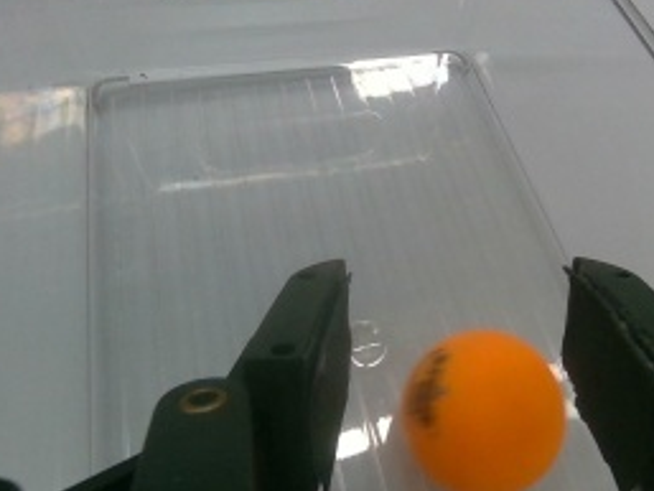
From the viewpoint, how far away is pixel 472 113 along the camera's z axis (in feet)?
0.73

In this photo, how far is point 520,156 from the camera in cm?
21.3

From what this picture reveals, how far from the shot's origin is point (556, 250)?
0.19m

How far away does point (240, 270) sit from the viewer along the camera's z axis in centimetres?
18.4

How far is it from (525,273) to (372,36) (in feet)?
0.42

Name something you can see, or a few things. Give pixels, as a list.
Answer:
- clear tray (21, 347)

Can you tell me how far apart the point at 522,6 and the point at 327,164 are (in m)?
0.14

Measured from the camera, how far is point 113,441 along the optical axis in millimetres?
156

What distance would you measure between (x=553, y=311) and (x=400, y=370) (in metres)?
0.06

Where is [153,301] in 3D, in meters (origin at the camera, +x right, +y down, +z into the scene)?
(-0.052, 0.017, 0.178)

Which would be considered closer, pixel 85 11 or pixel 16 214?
pixel 16 214

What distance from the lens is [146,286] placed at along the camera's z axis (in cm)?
18.1

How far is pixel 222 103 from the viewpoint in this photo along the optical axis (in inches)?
8.76

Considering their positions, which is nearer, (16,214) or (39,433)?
(39,433)

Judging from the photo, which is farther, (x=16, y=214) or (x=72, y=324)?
(x=16, y=214)

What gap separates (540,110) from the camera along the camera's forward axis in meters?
0.23

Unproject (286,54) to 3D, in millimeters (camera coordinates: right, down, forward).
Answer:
(-16, -80, 239)

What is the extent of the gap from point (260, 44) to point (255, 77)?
21 millimetres
